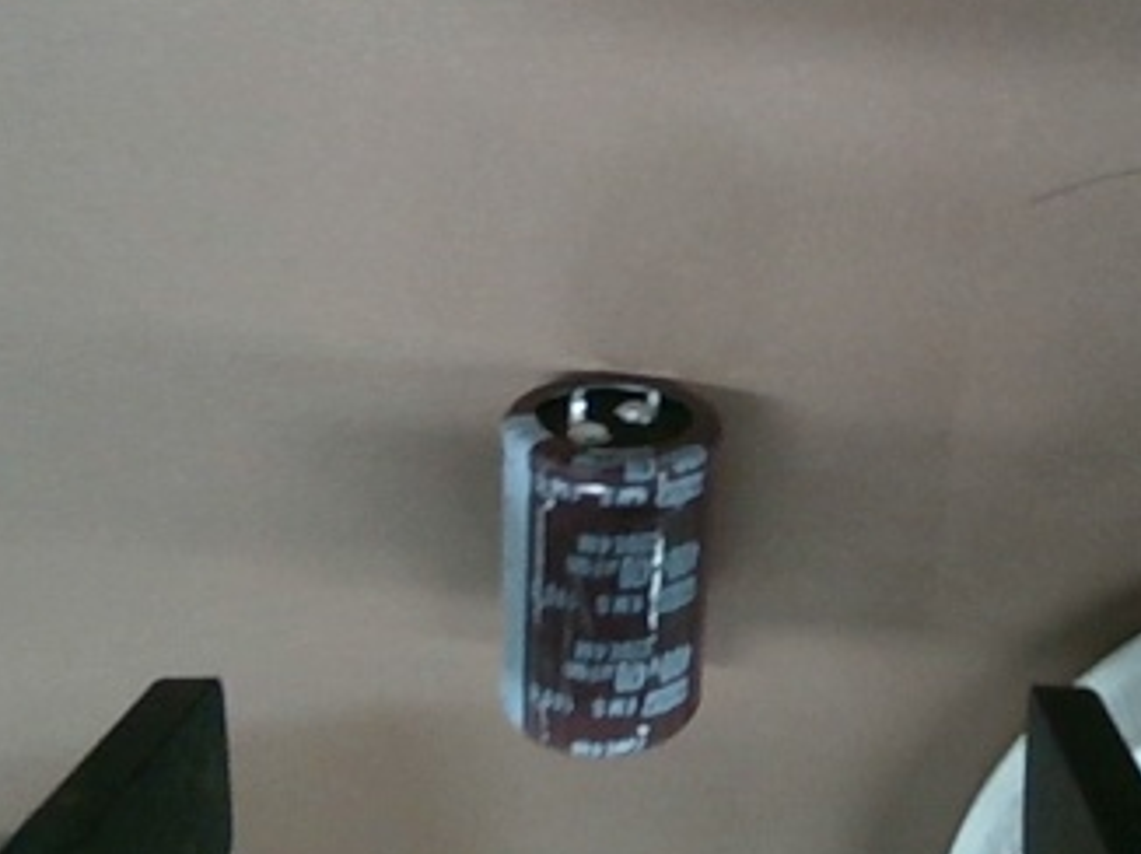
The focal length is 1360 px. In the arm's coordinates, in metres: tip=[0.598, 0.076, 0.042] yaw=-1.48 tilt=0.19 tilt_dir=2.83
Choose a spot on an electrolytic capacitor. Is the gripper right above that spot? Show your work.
Electrolytic capacitor: pixel (603, 565)
Going straight down, the gripper lands at: (646, 664)
Offset right in the image ≈ -0.005 m
Offset up in the image ≈ 0.015 m
Image right, in the arm's axes = (cos(yaw), sin(yaw)) = (cos(-1.48), sin(-1.48)) = (0.091, -0.996)
Image up, in the arm's axes = (-sin(yaw), cos(yaw)) = (0.996, 0.091)
Move = offset right · image right + offset up · image up = -0.005 · (0.091, -0.996) + 0.015 · (0.996, 0.091) = (0.014, 0.006) m
Goal = tip + move = (0.598, 0.076) + (0.014, 0.006) = (0.612, 0.082) m
Length of the move = √(0.014² + 0.006²) = 0.015 m
Lined up (within 0.02 m)? 0.015 < 0.02, so yes
